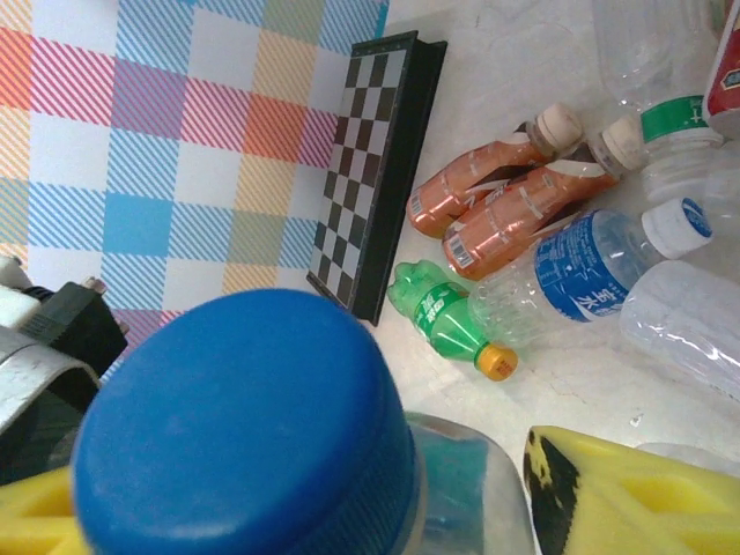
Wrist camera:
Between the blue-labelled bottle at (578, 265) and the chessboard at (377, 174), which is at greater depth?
The chessboard sits farther back.

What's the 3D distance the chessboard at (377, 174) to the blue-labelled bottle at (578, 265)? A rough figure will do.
Approximately 0.32 metres.

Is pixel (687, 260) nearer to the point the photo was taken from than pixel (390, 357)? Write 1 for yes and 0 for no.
1

